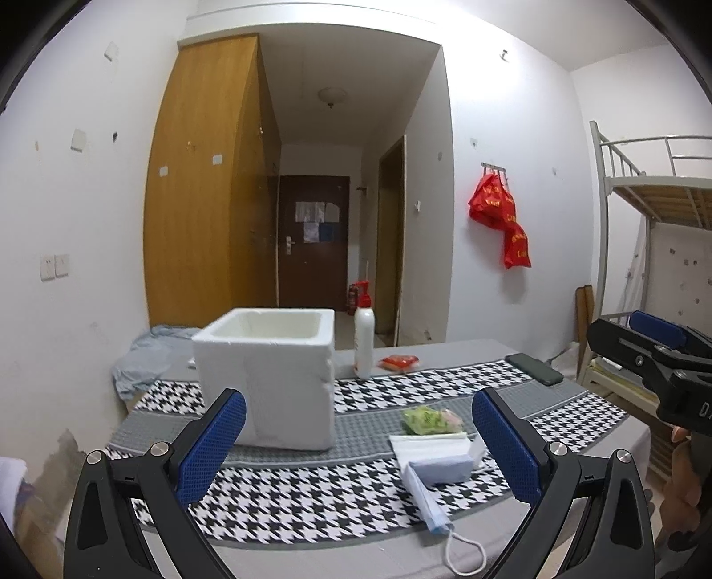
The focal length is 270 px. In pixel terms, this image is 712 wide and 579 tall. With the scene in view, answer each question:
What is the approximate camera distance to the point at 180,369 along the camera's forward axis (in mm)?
544

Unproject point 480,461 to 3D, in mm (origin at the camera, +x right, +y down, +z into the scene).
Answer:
(166, 205, 304)

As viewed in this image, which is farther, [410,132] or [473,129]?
[410,132]

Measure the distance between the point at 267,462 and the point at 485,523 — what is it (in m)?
0.281

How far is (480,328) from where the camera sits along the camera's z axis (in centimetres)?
166.7

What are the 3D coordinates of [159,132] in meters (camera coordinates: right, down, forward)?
(-1.237, -1.103, 1.087)

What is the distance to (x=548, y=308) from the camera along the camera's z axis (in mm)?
1774

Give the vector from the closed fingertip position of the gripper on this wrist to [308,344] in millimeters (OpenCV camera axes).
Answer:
(-56, 4, 175)

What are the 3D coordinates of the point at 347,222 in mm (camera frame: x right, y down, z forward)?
(-162, -1314, 3948)

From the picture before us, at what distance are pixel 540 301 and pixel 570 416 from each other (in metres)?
1.705

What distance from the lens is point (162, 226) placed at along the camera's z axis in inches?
49.36

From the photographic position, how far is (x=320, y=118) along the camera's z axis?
2695 mm

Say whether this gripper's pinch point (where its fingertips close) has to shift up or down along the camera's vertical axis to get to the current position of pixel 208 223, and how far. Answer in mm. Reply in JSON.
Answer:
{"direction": "up", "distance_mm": 518}

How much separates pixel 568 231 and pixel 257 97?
2669 mm

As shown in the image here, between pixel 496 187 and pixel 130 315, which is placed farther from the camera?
pixel 496 187

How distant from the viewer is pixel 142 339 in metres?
1.220

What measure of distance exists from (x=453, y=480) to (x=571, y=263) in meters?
2.286

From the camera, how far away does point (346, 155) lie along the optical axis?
3.705m

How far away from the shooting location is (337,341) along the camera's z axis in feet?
9.802

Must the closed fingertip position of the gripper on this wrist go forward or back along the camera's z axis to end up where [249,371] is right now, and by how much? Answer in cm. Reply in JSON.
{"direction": "forward", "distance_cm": 17.6}

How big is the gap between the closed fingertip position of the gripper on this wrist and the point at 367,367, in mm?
435

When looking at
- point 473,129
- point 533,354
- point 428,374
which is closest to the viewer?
point 428,374

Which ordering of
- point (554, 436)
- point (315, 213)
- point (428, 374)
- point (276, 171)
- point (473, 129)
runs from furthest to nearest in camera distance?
point (315, 213) > point (276, 171) > point (473, 129) > point (428, 374) > point (554, 436)

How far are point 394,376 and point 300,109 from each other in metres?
3.080

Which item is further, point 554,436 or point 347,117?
point 347,117

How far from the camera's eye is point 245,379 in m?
0.309

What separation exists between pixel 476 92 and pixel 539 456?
2.099 m
